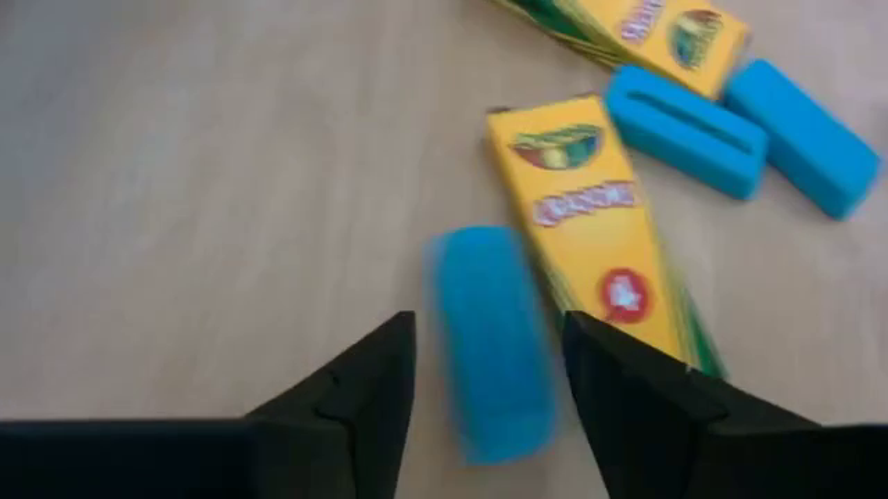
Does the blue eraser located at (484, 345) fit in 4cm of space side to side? Yes.
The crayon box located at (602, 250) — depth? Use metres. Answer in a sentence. The distance from the camera to the crayon box located at (602, 250) is 0.122m.
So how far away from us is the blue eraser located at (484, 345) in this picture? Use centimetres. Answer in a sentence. The distance from the camera to the blue eraser located at (484, 345) is 11.3cm.
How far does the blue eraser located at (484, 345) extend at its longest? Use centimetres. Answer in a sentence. The span of the blue eraser located at (484, 345) along its longest direction is 6.0cm.
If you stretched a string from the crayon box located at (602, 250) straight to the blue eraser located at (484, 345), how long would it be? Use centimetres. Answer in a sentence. The straight-line distance between the crayon box located at (602, 250) and the blue eraser located at (484, 345) is 4.2cm.
